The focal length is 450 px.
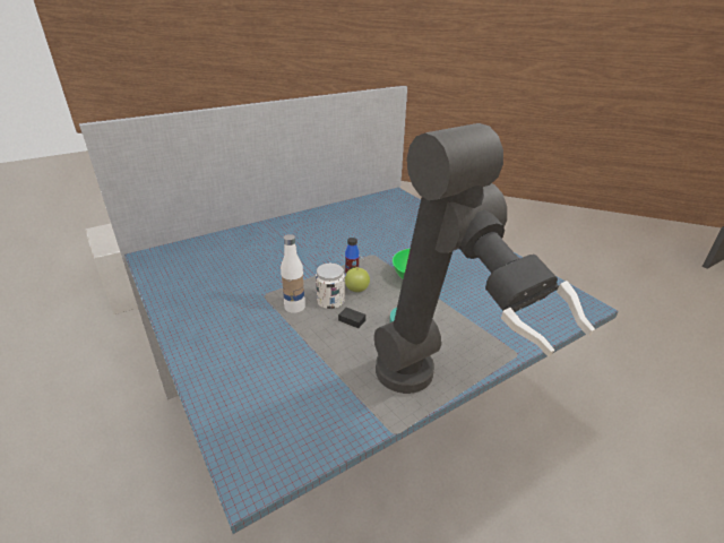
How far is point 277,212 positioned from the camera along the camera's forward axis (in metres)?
1.812

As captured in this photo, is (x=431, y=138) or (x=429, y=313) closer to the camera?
(x=431, y=138)

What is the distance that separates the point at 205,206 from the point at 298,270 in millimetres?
608

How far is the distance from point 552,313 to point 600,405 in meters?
0.928

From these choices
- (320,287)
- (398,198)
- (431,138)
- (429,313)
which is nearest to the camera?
(431,138)

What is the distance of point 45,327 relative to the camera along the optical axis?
2338 mm

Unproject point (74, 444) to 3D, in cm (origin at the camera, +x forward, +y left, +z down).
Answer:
(176.5, 112.3, 67.3)

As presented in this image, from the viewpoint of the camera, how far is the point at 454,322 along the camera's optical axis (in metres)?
1.277

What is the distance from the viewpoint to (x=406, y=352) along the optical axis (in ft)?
3.253

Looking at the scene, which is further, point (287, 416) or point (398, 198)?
point (398, 198)

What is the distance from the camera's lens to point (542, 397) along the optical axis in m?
2.000

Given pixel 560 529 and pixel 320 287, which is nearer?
pixel 320 287

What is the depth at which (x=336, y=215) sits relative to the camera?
1.840 metres

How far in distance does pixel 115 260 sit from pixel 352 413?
1.821 metres

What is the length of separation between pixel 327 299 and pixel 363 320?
0.404 feet

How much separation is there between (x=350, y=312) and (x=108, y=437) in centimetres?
123.0

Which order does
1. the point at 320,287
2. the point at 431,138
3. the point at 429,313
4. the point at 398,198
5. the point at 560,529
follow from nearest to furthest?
1. the point at 431,138
2. the point at 429,313
3. the point at 320,287
4. the point at 560,529
5. the point at 398,198

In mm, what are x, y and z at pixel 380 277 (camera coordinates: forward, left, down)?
(1464, -60, 20)

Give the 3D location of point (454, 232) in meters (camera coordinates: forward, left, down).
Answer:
(0.769, -0.157, -0.066)

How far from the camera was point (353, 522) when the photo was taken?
1530 millimetres

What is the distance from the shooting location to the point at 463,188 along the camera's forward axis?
28.81 inches

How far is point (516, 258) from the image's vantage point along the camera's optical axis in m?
0.730

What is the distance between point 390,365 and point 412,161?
48.9 centimetres
